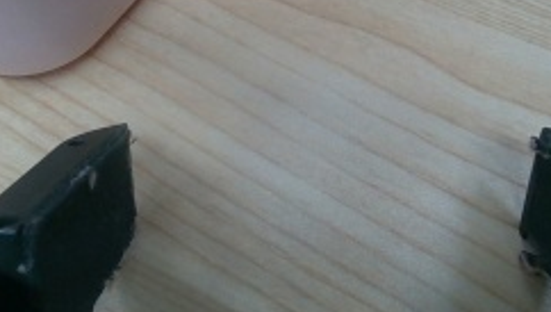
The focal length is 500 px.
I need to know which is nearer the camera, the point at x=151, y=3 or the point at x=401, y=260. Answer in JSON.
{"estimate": "point at x=401, y=260"}

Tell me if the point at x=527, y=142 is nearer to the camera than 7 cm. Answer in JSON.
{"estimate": false}

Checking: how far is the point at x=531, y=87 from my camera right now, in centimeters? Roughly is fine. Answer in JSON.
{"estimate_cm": 14}

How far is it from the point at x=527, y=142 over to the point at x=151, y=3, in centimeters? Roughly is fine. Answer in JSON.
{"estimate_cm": 12}

